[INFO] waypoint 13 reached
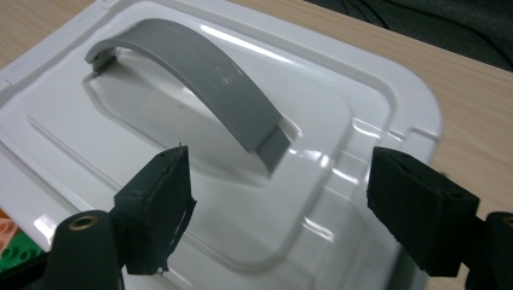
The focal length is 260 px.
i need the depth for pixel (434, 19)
About 1254 mm.

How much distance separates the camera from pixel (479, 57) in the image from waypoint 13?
About 1131 mm.

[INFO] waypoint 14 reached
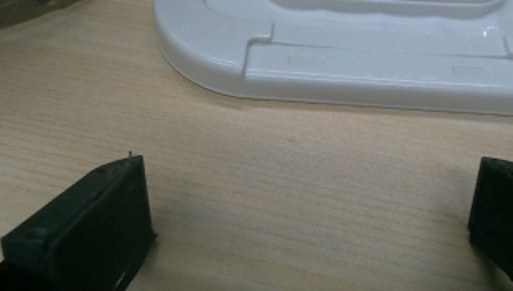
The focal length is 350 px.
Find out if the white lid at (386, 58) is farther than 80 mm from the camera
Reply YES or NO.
YES.

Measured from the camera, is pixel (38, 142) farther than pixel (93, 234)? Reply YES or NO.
YES.

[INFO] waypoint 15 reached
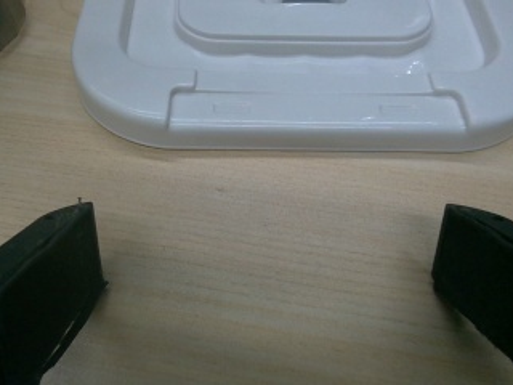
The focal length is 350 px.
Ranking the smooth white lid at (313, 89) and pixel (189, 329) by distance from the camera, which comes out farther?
The smooth white lid at (313, 89).

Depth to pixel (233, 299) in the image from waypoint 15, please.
About 93 mm.

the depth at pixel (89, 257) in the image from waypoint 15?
About 74 mm.

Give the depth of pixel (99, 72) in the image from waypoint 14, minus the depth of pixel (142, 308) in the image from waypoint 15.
37 mm.

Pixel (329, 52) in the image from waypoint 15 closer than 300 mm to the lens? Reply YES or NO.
YES.

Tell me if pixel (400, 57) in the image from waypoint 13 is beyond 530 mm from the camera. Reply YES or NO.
NO.

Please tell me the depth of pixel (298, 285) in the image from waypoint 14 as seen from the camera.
About 90 mm.

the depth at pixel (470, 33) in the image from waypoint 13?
About 1202 mm.

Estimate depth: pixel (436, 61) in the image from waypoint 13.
About 318 mm.

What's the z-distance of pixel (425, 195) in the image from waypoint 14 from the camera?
About 99 mm.

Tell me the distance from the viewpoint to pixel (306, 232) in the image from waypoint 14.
About 96 mm.

